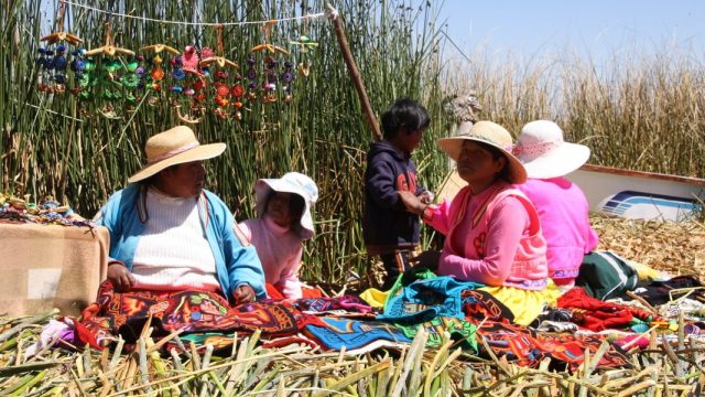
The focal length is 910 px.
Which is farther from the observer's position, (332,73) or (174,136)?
(332,73)

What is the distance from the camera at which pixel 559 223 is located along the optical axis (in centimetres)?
430

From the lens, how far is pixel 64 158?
13.9 ft

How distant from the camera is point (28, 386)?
2.49m

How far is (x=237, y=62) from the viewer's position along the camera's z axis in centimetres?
475

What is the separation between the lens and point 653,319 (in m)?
3.81

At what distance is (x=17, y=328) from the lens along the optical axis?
2.92 meters

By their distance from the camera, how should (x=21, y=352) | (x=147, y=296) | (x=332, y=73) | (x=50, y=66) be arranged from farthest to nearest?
(x=332, y=73) → (x=50, y=66) → (x=147, y=296) → (x=21, y=352)

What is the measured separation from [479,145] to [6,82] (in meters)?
2.11

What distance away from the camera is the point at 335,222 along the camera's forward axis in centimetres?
519

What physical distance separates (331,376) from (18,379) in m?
0.89

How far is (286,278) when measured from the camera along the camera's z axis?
4.22 m

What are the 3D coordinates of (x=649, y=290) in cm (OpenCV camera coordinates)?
(147, 46, 450)

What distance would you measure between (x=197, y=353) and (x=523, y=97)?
27.0 ft

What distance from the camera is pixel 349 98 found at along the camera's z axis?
203 inches

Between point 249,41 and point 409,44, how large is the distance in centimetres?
113

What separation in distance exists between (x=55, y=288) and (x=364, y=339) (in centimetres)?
113

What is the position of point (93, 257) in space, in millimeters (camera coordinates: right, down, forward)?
(-927, 211, 3246)

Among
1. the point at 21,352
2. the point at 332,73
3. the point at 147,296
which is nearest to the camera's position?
the point at 21,352

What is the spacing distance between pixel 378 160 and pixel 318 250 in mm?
876

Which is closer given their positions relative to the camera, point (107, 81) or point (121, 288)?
point (121, 288)

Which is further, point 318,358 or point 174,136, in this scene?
point 174,136

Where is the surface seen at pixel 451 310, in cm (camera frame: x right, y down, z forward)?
(38, 43, 349)
